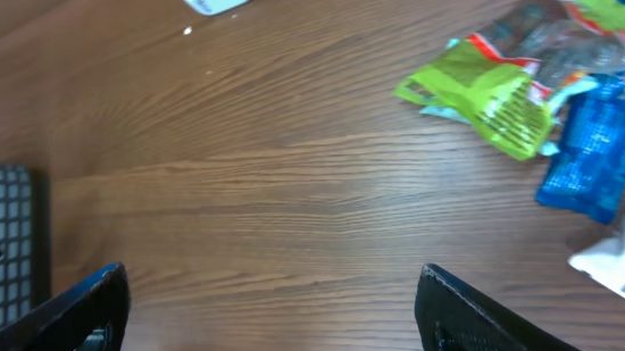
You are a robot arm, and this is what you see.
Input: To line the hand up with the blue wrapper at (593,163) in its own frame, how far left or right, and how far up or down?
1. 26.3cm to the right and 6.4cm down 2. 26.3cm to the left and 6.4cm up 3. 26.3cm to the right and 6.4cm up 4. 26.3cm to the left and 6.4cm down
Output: 1
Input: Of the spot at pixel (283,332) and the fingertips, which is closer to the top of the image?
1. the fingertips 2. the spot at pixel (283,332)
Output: 1
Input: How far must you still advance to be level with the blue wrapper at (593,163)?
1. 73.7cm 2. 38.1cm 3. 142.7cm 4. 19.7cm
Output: 4
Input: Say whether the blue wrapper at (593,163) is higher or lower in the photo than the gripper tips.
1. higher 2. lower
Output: 1
